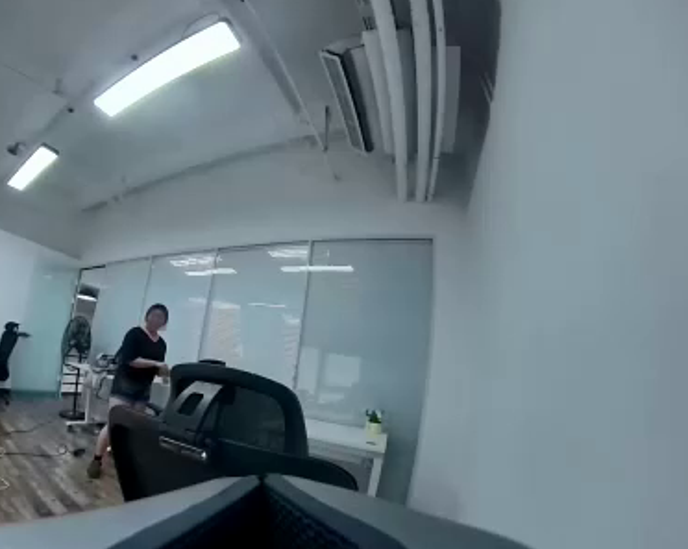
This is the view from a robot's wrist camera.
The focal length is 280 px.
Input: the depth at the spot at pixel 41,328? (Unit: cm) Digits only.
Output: 269.4
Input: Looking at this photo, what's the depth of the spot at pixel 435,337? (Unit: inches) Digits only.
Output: 86.0
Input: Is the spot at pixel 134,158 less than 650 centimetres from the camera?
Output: Yes.
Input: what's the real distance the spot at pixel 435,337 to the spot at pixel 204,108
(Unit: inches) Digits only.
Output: 113.6
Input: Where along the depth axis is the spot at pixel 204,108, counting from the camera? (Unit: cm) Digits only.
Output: 239.6
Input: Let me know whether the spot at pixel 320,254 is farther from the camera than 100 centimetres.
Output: Yes.
